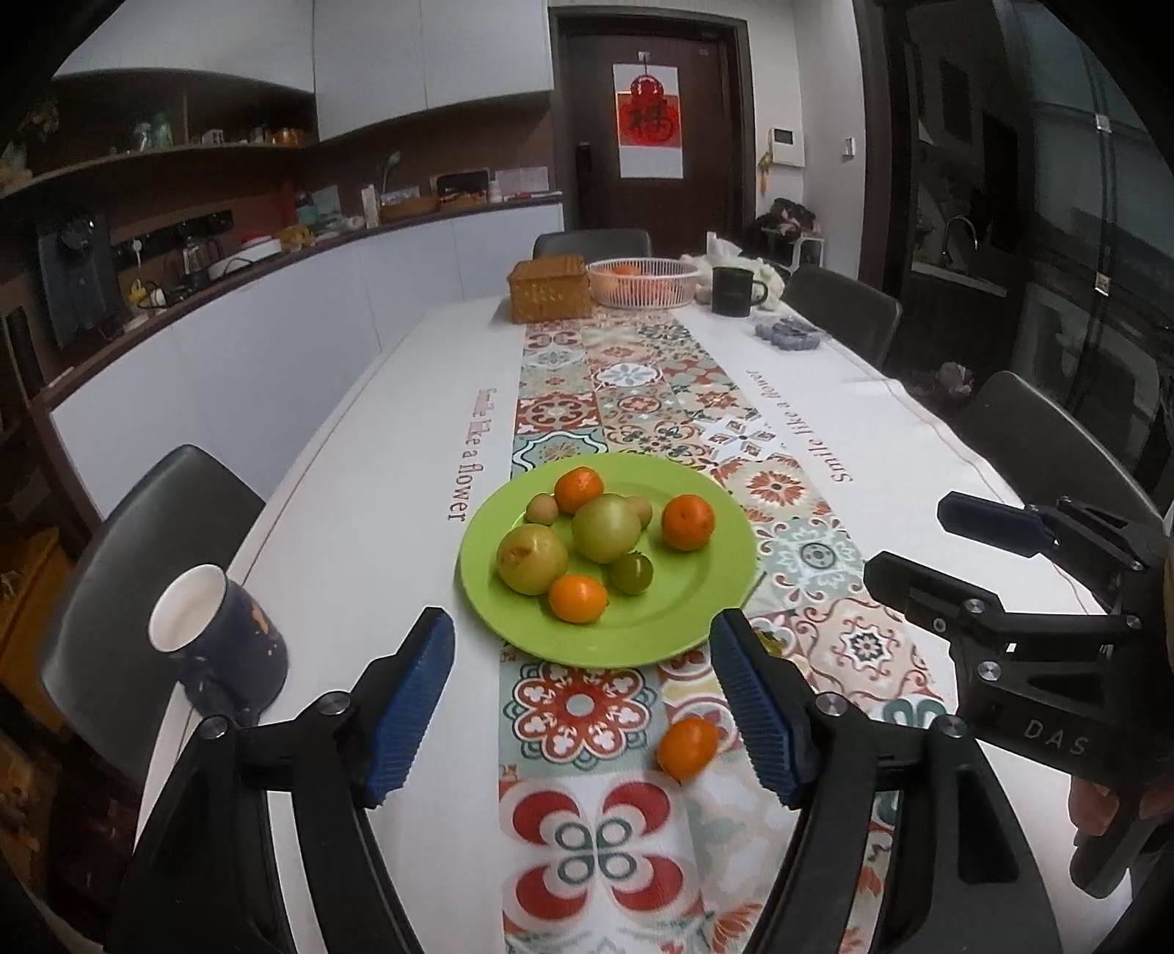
From the image, the width of the green plate at pixel <658, 624> is estimated at 22 cm.
A gripper closing on the orange at pixel <687, 518> needs an opening of about 4 cm.
Of the orange at pixel <687, 518> and the dark mug at pixel <731, 282>, the more distant from the viewpoint is the dark mug.
The camera sees the green plate at pixel <658, 624> at a depth of 28 cm.
Looking through the camera, the wicker basket at pixel <548, 289> is about 81 cm away.
